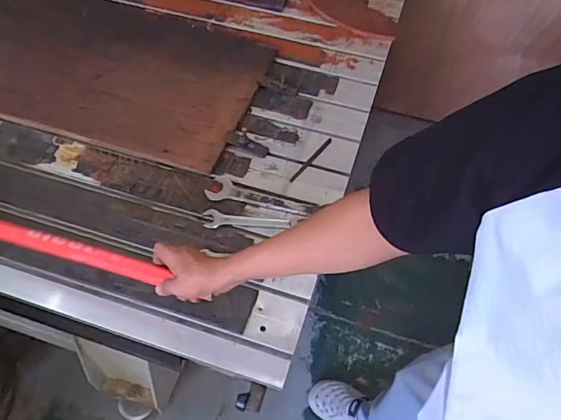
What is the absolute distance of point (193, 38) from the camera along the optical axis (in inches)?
48.50

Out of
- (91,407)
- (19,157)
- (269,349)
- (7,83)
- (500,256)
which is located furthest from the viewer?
(91,407)

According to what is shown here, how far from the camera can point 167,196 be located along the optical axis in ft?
3.058

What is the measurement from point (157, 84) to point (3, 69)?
352mm

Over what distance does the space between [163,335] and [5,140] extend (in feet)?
1.863

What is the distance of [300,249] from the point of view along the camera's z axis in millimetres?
592

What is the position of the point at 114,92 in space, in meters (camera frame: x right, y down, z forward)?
(-0.375, -0.267, 1.075)

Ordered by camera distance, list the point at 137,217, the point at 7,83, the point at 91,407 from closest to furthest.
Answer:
the point at 137,217 → the point at 7,83 → the point at 91,407

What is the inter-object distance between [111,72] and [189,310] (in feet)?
2.068

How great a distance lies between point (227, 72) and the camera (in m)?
1.134

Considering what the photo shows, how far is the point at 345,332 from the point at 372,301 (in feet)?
0.492

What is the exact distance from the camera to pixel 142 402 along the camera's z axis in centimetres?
134.0

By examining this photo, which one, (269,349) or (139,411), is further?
(139,411)

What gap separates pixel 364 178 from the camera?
1.993m

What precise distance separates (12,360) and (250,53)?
3.635ft

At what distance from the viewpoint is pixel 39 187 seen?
0.933m

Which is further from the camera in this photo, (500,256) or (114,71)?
(114,71)

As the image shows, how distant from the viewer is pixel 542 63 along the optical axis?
6.496 ft

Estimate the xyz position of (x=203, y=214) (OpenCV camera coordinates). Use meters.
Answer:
(-0.146, 0.009, 0.905)

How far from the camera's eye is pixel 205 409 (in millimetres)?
1396

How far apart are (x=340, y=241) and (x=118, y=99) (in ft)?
2.355

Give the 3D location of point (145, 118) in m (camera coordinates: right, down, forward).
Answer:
(-0.294, -0.200, 1.033)

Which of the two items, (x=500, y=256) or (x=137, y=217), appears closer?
(x=500, y=256)
